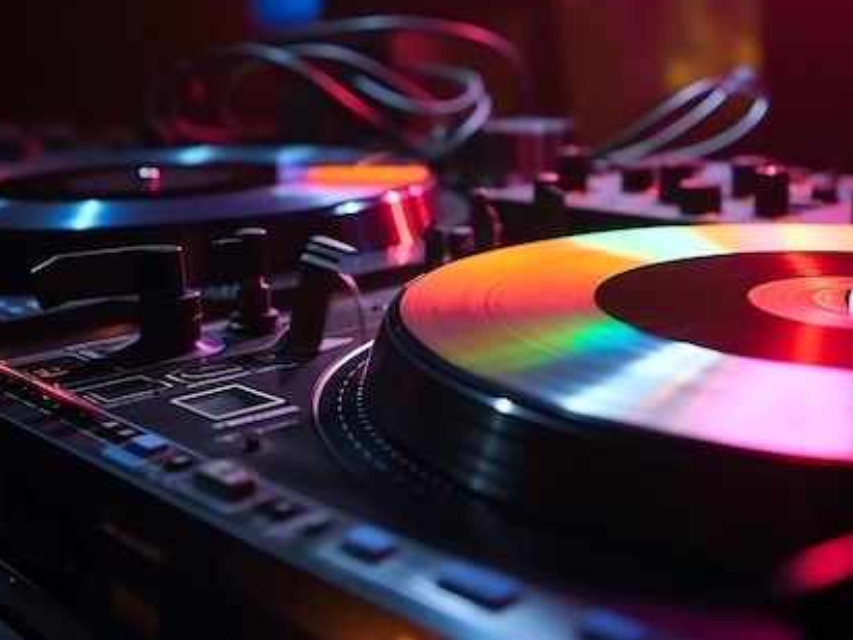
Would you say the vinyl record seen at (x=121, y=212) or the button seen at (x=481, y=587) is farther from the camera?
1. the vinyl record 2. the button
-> 1
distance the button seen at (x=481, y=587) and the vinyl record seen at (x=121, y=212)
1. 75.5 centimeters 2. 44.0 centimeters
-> 2
